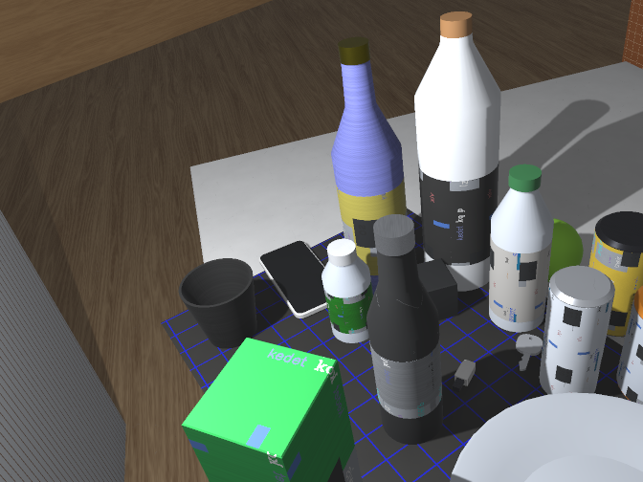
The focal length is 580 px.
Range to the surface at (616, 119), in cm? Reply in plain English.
The camera depth at the surface at (616, 119) is 97.2 cm.

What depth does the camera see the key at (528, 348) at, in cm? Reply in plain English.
Judging by eye, the key at (528, 348) is 60.0 cm from the camera.

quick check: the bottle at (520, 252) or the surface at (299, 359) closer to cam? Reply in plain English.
In this photo, of the bottle at (520, 252) and the surface at (299, 359), the one closer to the camera is the surface at (299, 359).

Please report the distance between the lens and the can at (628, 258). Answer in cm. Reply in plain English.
The can at (628, 258) appears at a camera distance of 53.3 cm.

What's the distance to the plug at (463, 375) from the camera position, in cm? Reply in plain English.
The camera depth at the plug at (463, 375) is 57.8 cm.

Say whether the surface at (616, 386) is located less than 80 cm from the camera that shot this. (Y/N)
Y

